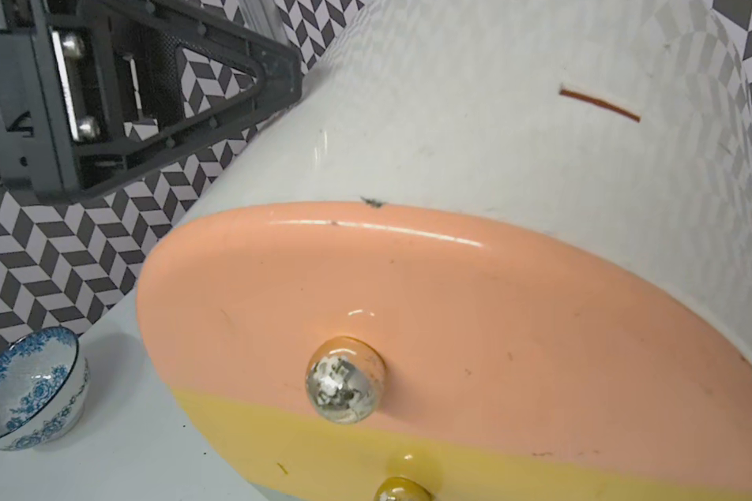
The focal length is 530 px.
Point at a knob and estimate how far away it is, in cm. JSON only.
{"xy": [347, 371], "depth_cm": 13.3}
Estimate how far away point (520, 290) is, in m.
0.110
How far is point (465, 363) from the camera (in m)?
0.126
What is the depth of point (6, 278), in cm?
58.3
